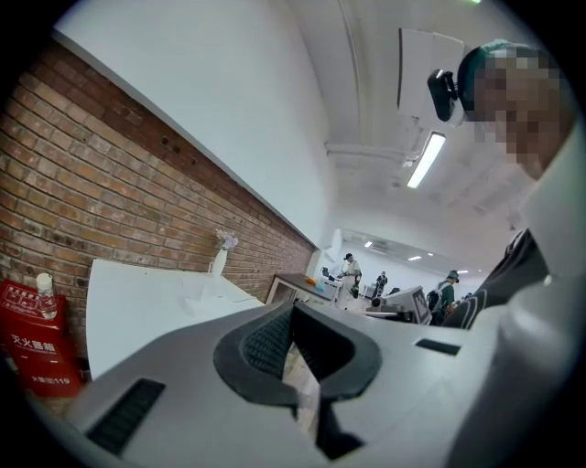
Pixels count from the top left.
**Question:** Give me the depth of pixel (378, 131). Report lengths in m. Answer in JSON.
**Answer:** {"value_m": 1.691}

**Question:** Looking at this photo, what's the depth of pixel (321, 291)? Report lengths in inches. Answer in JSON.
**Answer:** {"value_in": 72.7}

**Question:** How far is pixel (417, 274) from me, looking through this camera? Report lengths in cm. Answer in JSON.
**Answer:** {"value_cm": 474.0}

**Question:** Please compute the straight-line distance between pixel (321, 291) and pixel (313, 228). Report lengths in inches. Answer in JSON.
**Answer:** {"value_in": 42.6}

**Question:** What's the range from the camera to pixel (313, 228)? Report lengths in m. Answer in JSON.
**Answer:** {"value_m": 2.447}

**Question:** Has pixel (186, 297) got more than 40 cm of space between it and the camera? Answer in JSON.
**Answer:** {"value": true}

